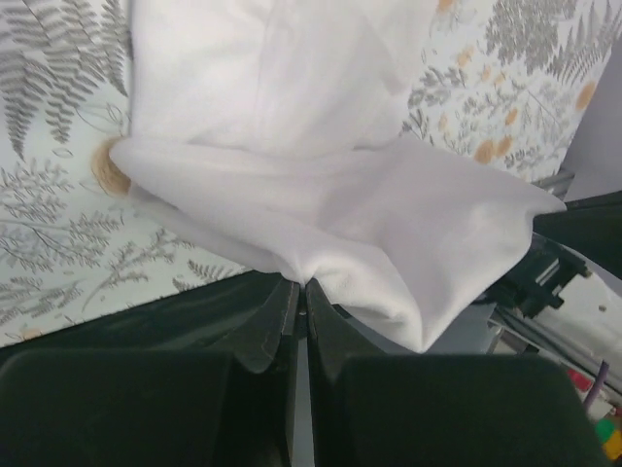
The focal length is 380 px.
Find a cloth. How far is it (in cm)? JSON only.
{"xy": [254, 153], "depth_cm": 28.1}
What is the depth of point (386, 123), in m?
0.34
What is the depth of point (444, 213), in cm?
24.2
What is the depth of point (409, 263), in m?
0.23
